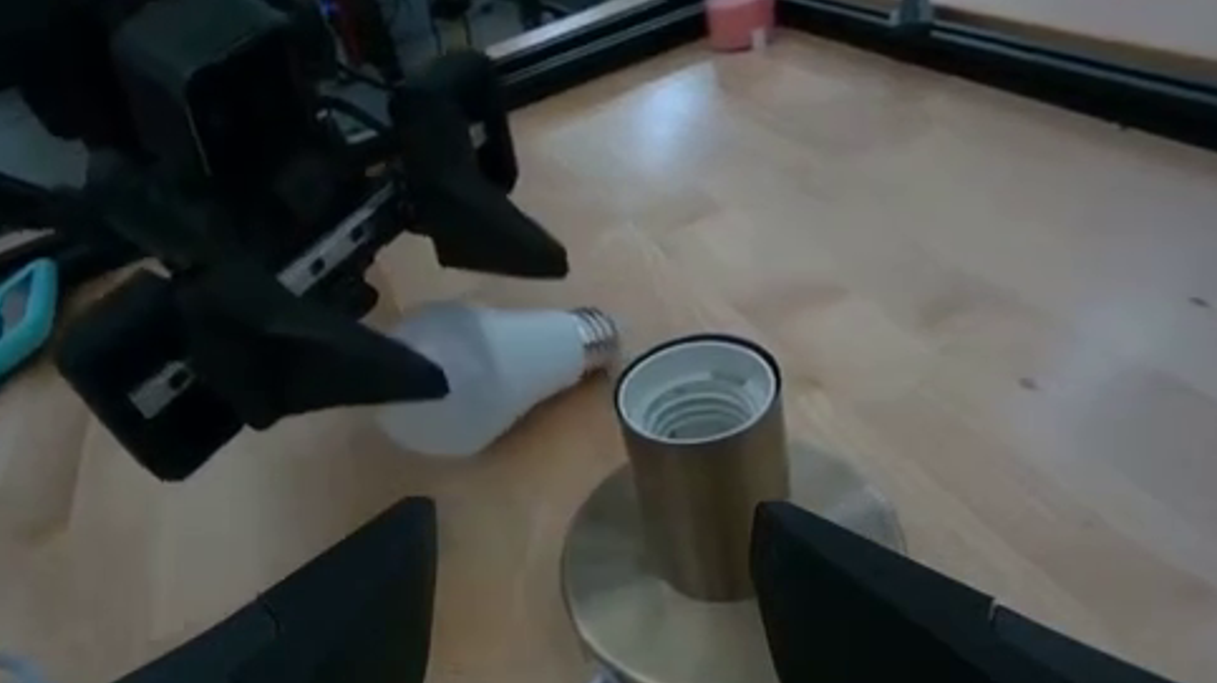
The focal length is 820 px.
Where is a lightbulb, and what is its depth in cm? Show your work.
Pixel: (487, 371)
Opposite edges: (494, 440), (502, 307)
Apparent size = sqrt((502 - 494)^2 + (440 - 307)^2) = 133 px
Real size: about 4.9 cm
Distance from the camera = focal length * real size / apparent size = 820 * 4.9 / 133 = 30.2 cm
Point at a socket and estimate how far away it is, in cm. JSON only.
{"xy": [696, 528], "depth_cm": 21.7}
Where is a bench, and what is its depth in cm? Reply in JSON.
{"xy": [1011, 265], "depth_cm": 32.6}
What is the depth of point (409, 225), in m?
0.323
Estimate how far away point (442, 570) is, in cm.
28.4
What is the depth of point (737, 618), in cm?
22.4
